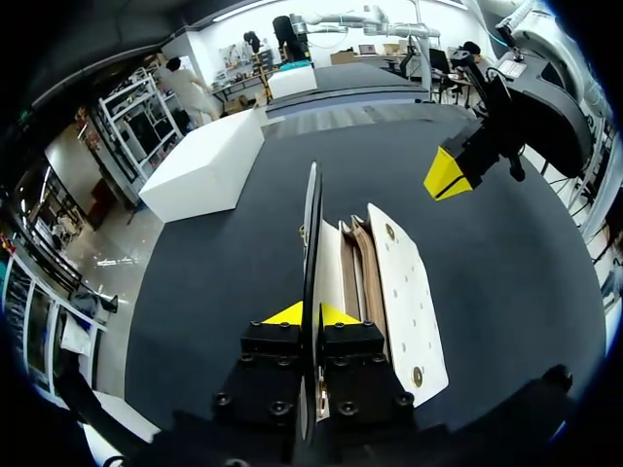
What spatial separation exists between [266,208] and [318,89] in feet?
3.79

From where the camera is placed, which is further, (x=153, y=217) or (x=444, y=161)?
(x=153, y=217)

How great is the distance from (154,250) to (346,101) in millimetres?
1157

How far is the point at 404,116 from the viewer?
67.9 centimetres

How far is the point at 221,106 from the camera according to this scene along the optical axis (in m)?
4.01

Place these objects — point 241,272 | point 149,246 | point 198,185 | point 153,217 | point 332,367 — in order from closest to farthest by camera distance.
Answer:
point 332,367, point 241,272, point 198,185, point 149,246, point 153,217

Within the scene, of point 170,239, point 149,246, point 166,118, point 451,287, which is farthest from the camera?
point 166,118

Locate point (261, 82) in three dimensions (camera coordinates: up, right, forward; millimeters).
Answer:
(3636, -1207, 3929)

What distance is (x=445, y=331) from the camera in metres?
0.24

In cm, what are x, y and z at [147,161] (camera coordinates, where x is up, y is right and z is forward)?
(108.7, -250.2, 227.2)

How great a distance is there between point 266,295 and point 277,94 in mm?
1386

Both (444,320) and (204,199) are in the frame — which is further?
(204,199)

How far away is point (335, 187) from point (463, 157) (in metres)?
0.36

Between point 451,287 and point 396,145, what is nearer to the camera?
point 451,287

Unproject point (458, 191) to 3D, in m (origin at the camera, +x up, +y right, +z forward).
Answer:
(0.038, 0.136, 0.153)

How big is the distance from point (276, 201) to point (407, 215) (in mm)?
299

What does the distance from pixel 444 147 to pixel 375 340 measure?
0.16m

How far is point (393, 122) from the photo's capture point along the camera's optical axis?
65.6 cm

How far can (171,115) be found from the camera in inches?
107.21

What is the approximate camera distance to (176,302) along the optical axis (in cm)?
36.7

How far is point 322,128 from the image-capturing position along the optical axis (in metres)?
0.70

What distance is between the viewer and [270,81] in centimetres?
115.2

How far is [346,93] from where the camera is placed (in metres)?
0.99
